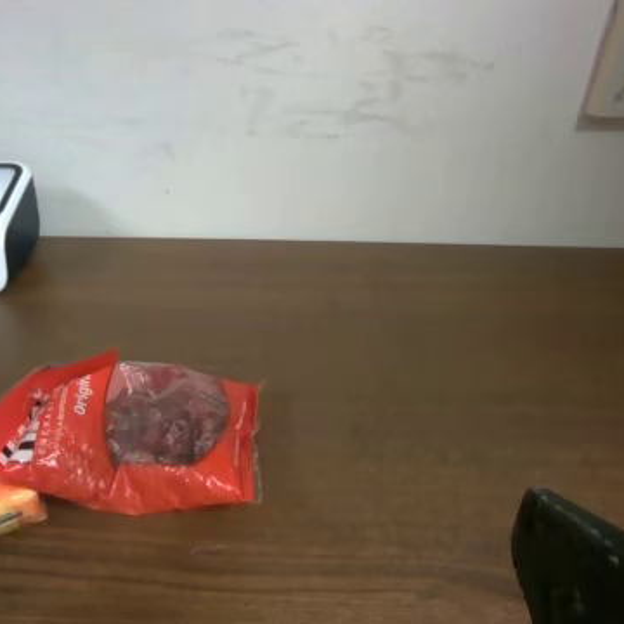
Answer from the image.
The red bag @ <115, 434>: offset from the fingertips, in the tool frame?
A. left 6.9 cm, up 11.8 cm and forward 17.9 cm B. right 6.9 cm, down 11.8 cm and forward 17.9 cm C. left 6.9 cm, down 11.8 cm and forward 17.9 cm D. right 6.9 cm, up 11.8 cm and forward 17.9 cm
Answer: C.
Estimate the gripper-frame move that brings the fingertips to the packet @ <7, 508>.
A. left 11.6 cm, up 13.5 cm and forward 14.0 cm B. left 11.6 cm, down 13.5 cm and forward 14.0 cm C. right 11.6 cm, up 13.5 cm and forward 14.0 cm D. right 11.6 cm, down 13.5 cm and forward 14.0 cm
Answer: B.
